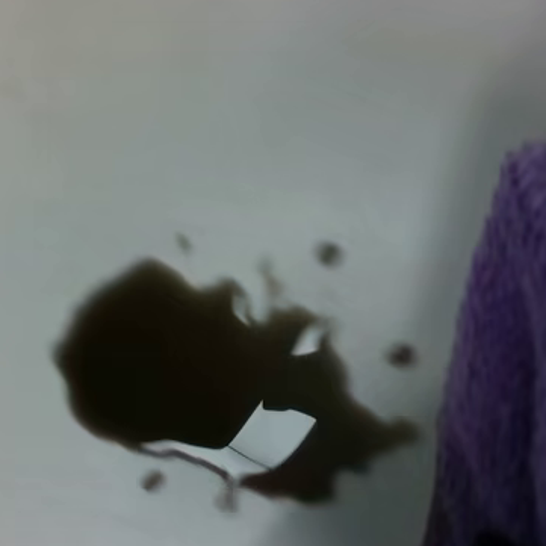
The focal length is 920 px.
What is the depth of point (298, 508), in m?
0.176
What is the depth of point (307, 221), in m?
0.165
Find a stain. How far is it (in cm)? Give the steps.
Location: (156, 357)
Edges: (69, 327), (407, 442)
Size in pixels = √((407 - 69)² + (442 - 327)²) = 357 px
Physical size ≈ 6.7 cm
Distance = focal length × physical size / size in pixels = 920 × 6.7 / 357 = 17.3 cm
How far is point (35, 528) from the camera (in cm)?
18.7
